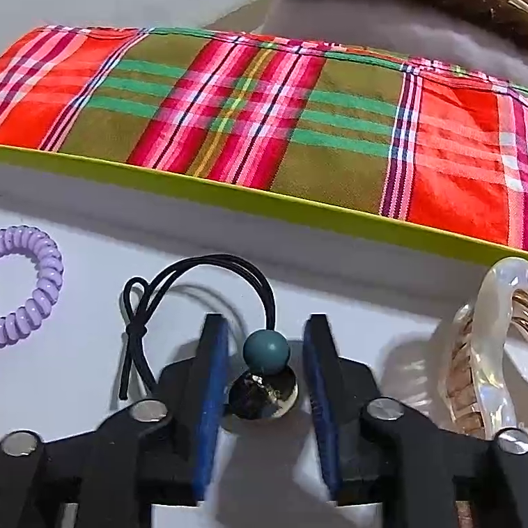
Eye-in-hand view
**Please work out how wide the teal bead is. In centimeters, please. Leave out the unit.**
1.3

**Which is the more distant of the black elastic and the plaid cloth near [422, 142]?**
plaid cloth

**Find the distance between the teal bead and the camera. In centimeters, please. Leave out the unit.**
11.2

